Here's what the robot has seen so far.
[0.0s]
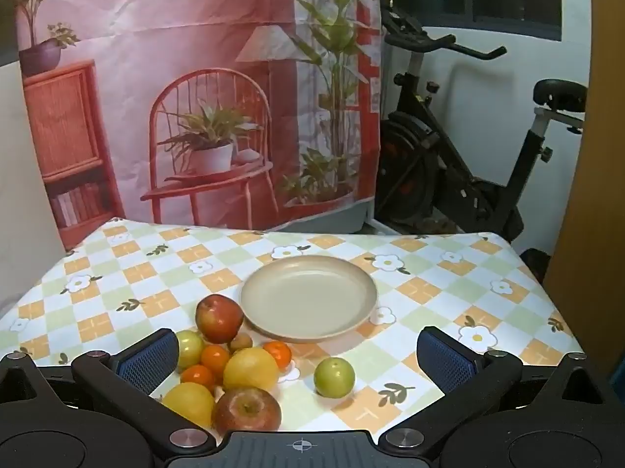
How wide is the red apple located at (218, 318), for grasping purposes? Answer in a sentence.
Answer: My estimate is 6.0 centimeters.
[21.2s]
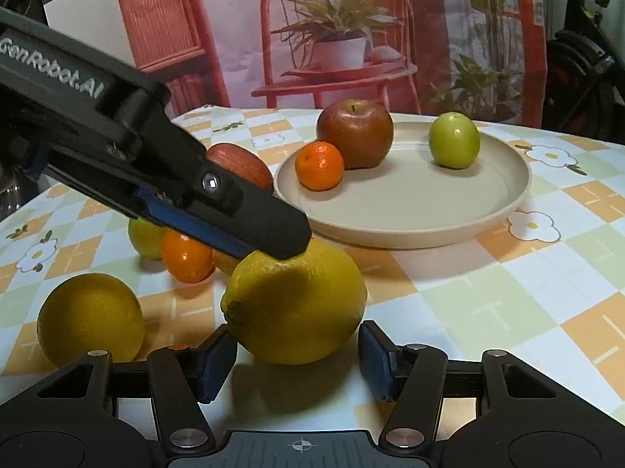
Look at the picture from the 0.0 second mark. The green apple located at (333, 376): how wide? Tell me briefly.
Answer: Close to 4.5 centimeters.
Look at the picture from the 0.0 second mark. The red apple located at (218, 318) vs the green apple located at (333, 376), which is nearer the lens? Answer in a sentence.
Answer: That's the green apple.
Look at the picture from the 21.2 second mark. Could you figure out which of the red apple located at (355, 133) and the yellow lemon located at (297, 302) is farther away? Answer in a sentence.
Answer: The red apple is deeper.
